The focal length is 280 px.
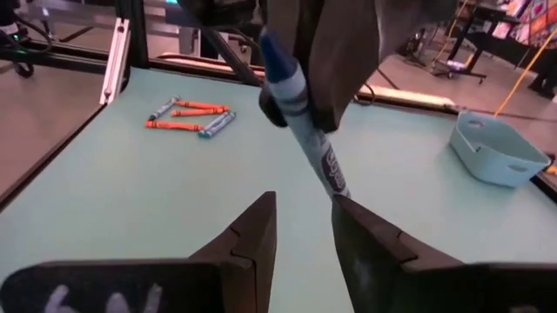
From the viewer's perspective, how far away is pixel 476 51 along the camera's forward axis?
4.137 m

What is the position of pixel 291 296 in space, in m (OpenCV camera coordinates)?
(0.008, 0.124, 0.250)

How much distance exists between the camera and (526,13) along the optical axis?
3.833 metres

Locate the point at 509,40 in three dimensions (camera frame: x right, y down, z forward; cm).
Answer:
(327.7, -168.4, 402.6)

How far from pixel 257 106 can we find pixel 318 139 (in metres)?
0.472

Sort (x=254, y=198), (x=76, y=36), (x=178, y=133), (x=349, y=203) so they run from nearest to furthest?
(x=349, y=203)
(x=254, y=198)
(x=178, y=133)
(x=76, y=36)

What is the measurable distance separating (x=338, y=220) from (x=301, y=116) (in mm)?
46

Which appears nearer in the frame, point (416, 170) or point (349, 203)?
point (349, 203)

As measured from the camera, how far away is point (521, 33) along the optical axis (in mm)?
3931

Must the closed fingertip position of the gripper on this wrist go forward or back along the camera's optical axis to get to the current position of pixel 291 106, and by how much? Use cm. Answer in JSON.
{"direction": "back", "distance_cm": 3.6}

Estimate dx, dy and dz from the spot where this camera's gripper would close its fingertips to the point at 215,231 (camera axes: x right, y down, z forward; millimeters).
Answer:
(-79, 59, 184)

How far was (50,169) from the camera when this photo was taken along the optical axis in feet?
1.044

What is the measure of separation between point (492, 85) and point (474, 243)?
485.3cm

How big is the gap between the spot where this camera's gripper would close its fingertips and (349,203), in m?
0.019

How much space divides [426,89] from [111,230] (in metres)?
3.760

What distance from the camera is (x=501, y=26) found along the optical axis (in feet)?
12.971

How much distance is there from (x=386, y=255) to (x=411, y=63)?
4.831m

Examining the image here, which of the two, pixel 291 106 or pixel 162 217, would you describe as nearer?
pixel 291 106

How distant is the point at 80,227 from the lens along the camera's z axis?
0.268 m

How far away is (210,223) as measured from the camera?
30.1cm

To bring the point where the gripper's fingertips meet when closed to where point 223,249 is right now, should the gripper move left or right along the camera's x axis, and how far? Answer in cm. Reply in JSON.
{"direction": "left", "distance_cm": 2.4}

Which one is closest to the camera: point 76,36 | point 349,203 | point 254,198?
point 349,203

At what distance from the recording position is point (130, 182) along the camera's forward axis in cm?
32.7

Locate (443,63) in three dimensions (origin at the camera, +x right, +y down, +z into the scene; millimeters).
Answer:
(2386, -1381, 4145)

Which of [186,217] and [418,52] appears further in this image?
[418,52]

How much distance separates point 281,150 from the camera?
436 mm

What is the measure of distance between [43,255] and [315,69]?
0.954ft
